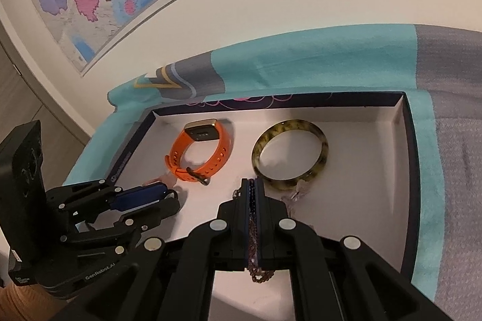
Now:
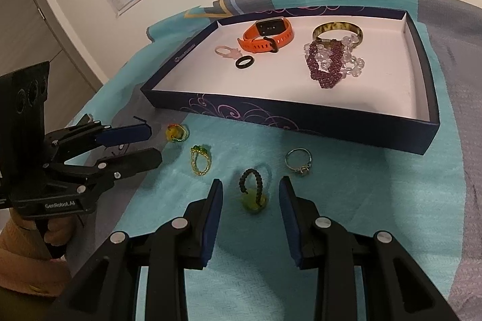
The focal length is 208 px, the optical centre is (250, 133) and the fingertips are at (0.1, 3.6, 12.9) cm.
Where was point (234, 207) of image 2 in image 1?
out of view
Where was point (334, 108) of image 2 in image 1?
out of view
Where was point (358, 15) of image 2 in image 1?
[324, 105]
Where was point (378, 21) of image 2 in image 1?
[357, 109]
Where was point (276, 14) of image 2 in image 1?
[210, 107]
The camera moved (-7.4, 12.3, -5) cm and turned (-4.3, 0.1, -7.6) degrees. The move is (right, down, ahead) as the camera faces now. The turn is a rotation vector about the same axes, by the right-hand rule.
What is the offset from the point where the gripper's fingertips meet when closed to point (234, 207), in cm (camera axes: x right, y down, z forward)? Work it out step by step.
In image 1: out of view, so can't triangulate
Estimated depth ≈ 13.1 cm
Right of the camera ≈ -1.1 cm
Down from the camera ≈ 4.9 cm
From the fingertips = (right, down, depth) - fingertips = (-1.1, 4.9, 13.1) - (0.1, 3.6, 12.9) = (-1.2, 1.3, 0.2) cm
Between the fingers? maybe
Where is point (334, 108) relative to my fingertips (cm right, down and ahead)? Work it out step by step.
In image 1: out of view, so can't triangulate
Estimated depth ≈ 11.5 cm
Right of the camera ≈ 5.0 cm
Down from the camera ≈ -1.5 cm
From the fingertips = (right, down, depth) - fingertips = (5.0, -1.5, 11.5) - (0.1, 3.6, 12.9) = (4.9, -5.1, -1.4) cm
Between the fingers? no
